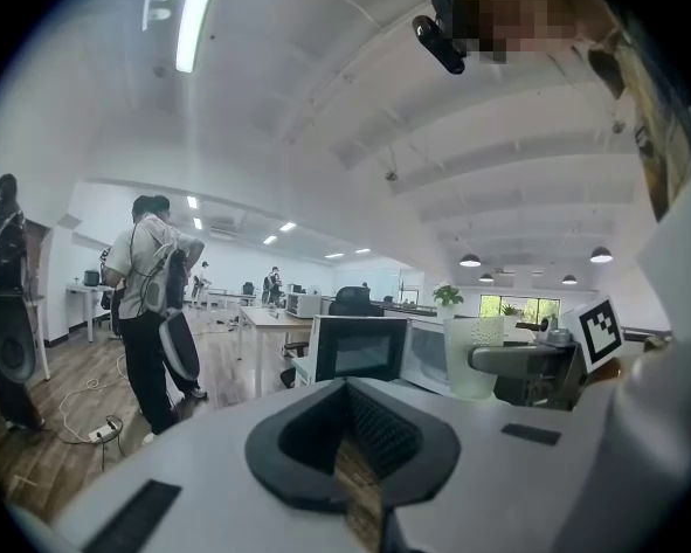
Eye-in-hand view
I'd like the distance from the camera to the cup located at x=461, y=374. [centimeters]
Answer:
16.0 cm
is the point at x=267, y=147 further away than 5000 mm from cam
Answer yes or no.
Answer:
no
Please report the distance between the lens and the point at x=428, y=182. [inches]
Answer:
126.8 in
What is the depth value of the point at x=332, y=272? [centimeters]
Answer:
566.2 cm
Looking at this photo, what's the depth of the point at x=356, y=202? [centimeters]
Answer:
350.3 cm
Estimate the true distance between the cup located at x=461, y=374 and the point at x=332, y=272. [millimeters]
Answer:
5534 mm
